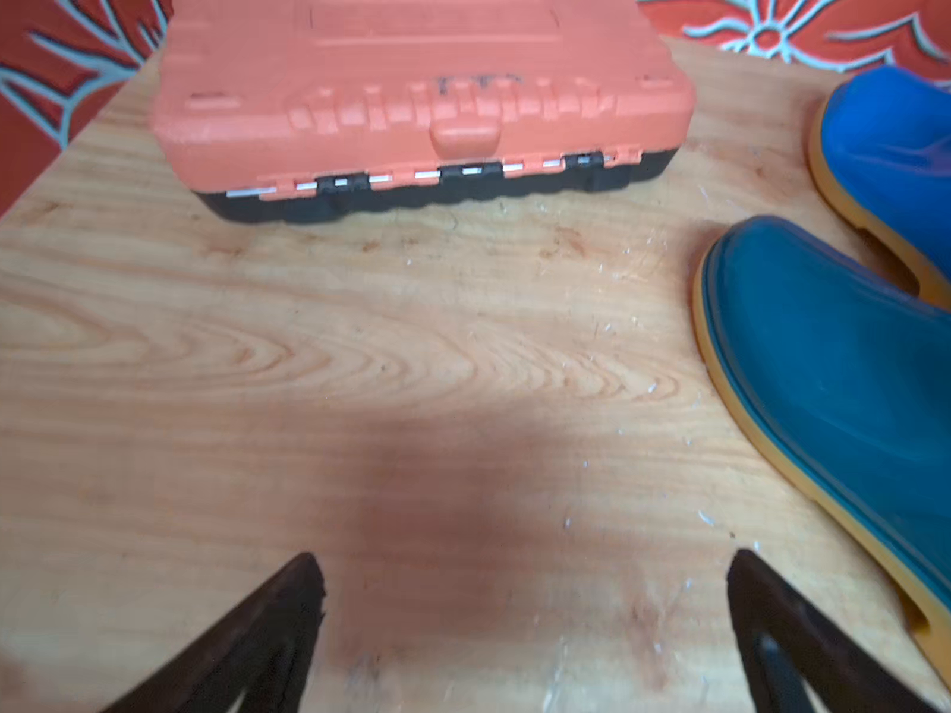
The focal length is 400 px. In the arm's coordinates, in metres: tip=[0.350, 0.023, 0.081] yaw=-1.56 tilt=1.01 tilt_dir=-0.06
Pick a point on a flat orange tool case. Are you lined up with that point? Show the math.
Flat orange tool case: at (421, 93)
Where the gripper would land if lowered straight down: (503, 581)
Offset right in the image ≈ -0.047 m
Offset up in the image ≈ 0.186 m
Image right, in the arm's axes = (cos(yaw), sin(yaw)) = (cos(-1.56), sin(-1.56)) = (0.011, -1.000)
Image up, in the arm's axes = (-sin(yaw), cos(yaw)) = (1.000, 0.011)
Move = offset right × image right + offset up × image up = -0.047 × (0.011, -1.000) + 0.186 × (1.000, 0.011) = (0.185, 0.049) m
New position = tip + move = (0.350, 0.023) + (0.185, 0.049) = (0.535, 0.072) m
Distance to move = √(0.185² + 0.049²) = 0.191 m
Lined up (within 0.02 m)? 0.191 ≥ 0.02, so no
